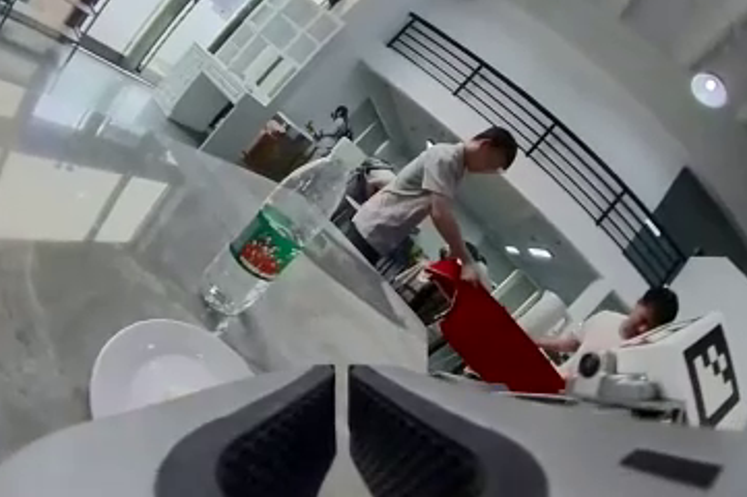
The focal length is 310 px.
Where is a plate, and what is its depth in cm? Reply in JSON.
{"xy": [156, 359], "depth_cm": 22.0}
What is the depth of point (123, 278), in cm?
25.7
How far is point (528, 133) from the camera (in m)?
4.005
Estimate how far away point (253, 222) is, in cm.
31.3
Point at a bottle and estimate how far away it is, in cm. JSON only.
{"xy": [299, 208], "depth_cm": 30.7}
